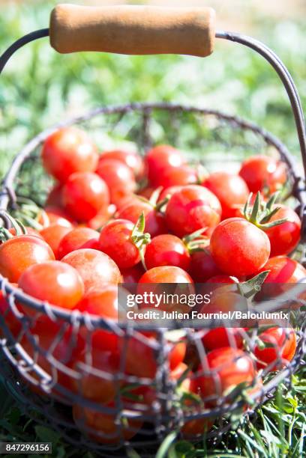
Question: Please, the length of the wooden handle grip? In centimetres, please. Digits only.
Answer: 8.6

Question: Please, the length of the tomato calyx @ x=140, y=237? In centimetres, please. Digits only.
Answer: 3.0

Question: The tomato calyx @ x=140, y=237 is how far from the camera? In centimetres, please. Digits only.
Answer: 44.5

